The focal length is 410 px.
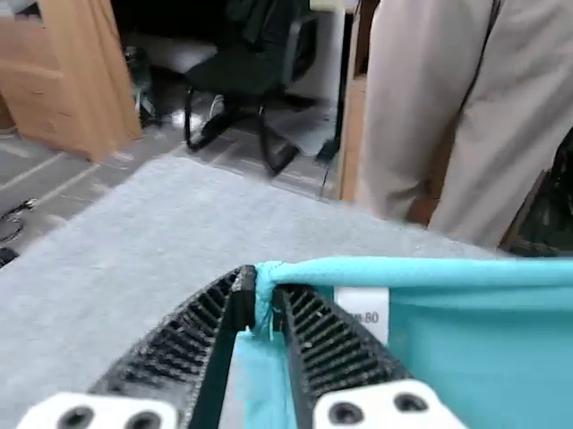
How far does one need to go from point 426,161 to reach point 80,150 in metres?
1.680

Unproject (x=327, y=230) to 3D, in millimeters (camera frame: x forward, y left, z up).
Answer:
(460, -59, -23)

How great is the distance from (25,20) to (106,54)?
1.042 feet

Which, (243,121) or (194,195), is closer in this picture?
(194,195)

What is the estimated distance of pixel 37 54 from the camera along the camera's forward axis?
5.359 ft

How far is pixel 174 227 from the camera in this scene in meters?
0.490

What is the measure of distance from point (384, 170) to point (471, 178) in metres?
0.147

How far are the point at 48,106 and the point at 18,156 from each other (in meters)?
0.427

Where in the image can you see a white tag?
(360, 308)

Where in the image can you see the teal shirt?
[466, 349]

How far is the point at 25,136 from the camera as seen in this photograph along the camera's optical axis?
2.039 m

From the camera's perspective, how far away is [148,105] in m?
2.179

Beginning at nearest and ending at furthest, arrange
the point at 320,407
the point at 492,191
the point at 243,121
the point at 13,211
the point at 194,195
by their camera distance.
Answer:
the point at 320,407 → the point at 194,195 → the point at 492,191 → the point at 13,211 → the point at 243,121

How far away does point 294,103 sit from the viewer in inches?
89.20

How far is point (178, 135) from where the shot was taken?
208.7 cm

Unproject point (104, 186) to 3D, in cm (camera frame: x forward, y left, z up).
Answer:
(178.4, 74.6, 10.3)

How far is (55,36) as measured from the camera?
1571 millimetres

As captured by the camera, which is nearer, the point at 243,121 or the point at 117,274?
the point at 117,274

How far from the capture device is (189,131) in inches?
76.35
